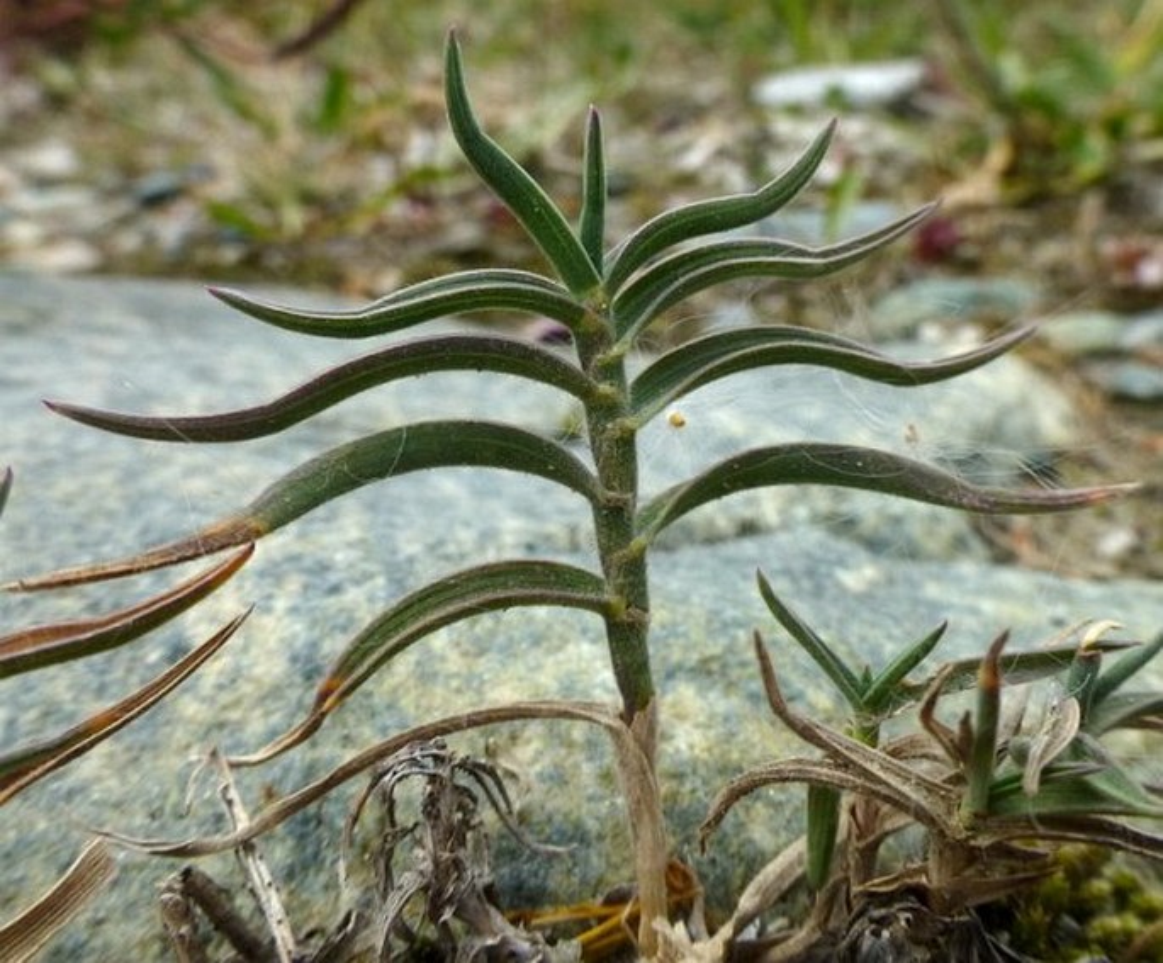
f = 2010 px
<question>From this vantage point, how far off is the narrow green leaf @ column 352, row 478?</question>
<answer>The distance between the camera and the narrow green leaf @ column 352, row 478 comes out to 7.9 in.</answer>
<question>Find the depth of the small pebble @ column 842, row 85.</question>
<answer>Seen from the camera, the small pebble @ column 842, row 85 lies at a depth of 26.0 in.</answer>
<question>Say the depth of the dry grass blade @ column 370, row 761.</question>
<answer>In this image, the depth of the dry grass blade @ column 370, row 761 is roughly 8.4 in.</answer>
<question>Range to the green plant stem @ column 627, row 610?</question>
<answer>Relative to the camera, the green plant stem @ column 627, row 610 sits at a depth of 8.5 in.</answer>
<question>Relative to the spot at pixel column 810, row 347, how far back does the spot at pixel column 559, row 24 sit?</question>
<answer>The range offset of the spot at pixel column 559, row 24 beyond the spot at pixel column 810, row 347 is 22.2 in.</answer>
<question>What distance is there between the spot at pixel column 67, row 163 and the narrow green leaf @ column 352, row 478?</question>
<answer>The spot at pixel column 67, row 163 and the narrow green leaf @ column 352, row 478 are 19.9 in apart.</answer>
